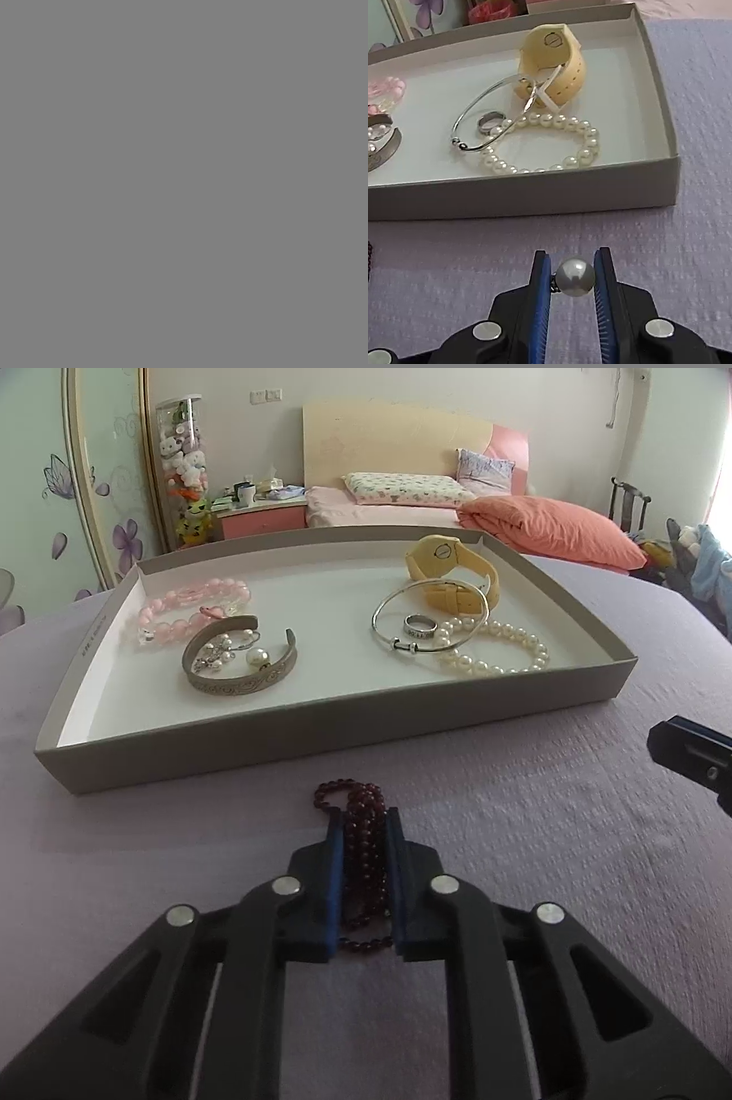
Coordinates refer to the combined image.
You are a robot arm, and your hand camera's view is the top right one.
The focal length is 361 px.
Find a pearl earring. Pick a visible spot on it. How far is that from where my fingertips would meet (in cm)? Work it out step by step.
Where the fingertips would meet: pixel (575, 270), depth ≈ 12.9 cm
Pearl earring: pixel (576, 277), depth ≈ 11.8 cm
Forward = object depth - fingertip depth = 11.8 - 12.9 = -1.1 cm
Right of the fingertips ≈ 0.0 cm
Down from the fingertips ≈ -0.1 cm
Straight-line distance = √(forward² + right² + down²) = √((-1.1)² + 0.0² + (-0.1)²) = 1.1 cm
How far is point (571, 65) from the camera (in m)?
0.233
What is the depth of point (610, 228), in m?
0.181
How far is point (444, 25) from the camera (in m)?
1.770
